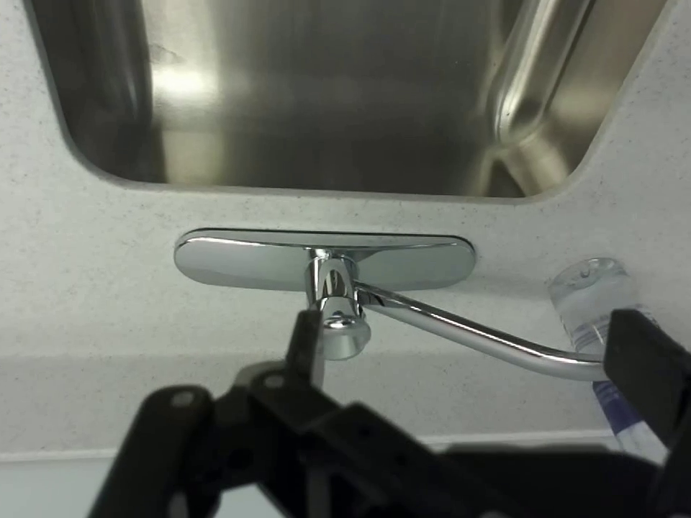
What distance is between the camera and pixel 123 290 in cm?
46.9

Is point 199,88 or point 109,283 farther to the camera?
point 199,88

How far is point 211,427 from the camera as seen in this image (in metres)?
0.109

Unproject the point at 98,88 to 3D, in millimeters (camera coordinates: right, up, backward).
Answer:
(-205, 142, -444)

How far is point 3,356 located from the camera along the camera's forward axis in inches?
20.30

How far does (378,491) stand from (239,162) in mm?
440

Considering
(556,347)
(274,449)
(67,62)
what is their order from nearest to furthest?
(274,449) → (67,62) → (556,347)

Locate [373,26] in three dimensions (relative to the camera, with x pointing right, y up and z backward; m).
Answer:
(0.026, 0.212, -0.482)

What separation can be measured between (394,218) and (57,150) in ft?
0.819

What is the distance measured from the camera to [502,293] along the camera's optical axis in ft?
1.702

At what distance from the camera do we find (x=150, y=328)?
1.671ft

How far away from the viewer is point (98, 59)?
0.439m

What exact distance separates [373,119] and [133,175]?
0.792ft

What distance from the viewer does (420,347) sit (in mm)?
570

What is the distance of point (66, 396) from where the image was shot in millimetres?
494

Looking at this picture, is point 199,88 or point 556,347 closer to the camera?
point 199,88

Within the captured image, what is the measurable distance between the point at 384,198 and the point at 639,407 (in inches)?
11.78

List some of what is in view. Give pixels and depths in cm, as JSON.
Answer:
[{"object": "faucet spout", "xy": [474, 334], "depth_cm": 38.0}]
